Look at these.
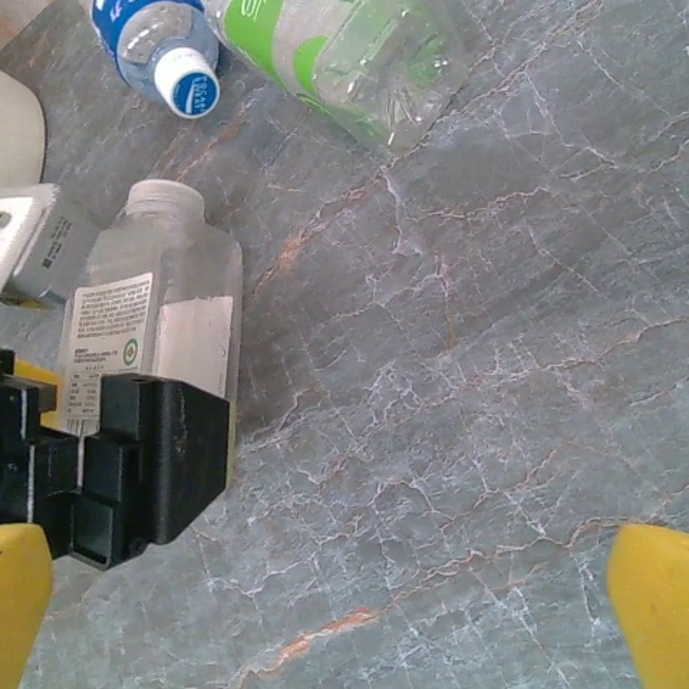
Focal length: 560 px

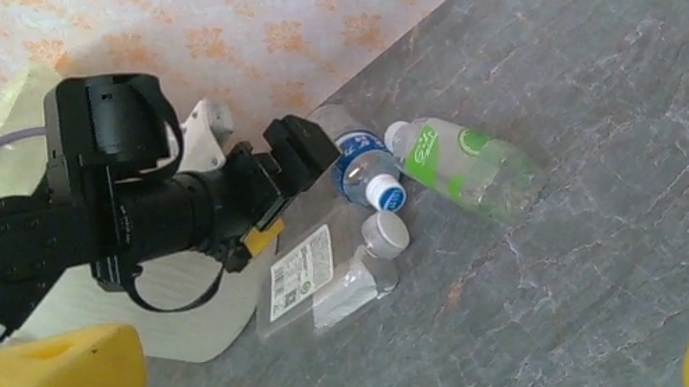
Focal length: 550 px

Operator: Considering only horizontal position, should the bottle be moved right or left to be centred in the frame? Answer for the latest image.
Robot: Left
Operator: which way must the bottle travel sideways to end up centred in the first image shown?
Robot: Right
